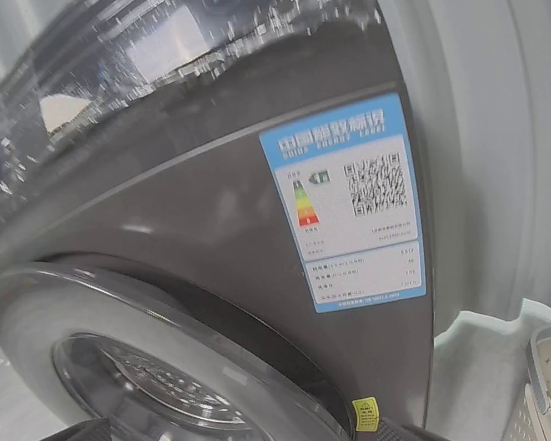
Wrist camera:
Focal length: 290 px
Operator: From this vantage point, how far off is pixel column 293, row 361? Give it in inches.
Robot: I'd say 7.3 inches.
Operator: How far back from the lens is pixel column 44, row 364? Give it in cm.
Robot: That's 26.3 centimeters.
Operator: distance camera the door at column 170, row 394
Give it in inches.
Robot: It's roughly 15.7 inches from the lens.
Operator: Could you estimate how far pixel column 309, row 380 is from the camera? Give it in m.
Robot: Approximately 0.189 meters.
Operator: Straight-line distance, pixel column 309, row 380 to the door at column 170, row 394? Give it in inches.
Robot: They're about 13.2 inches apart.
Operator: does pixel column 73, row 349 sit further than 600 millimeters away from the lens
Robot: No
